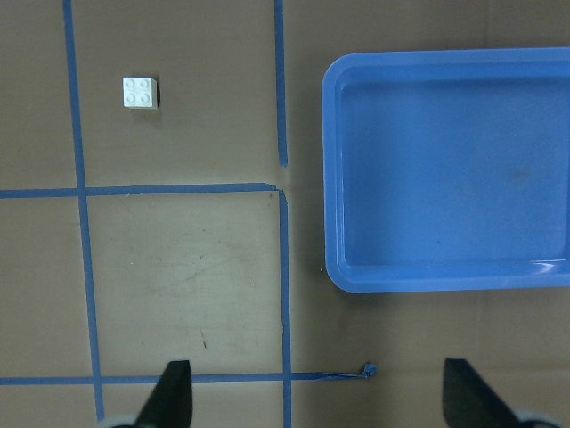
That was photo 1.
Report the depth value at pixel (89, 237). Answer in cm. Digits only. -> 50.2
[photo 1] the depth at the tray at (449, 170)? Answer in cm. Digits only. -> 48.8
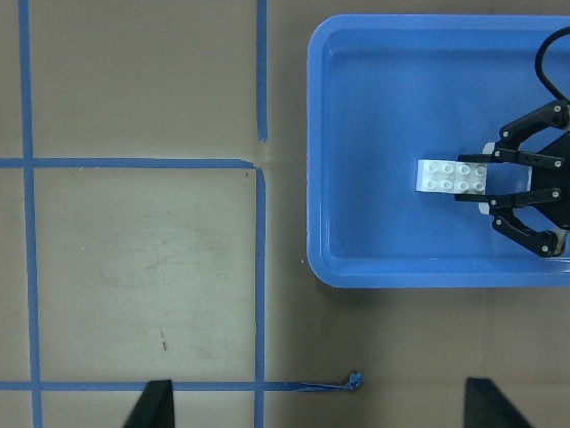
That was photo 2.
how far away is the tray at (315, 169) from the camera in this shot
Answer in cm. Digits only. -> 46.5
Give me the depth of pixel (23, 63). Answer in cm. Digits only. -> 48.3
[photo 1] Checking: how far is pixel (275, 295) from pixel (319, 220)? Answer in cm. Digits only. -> 10.8
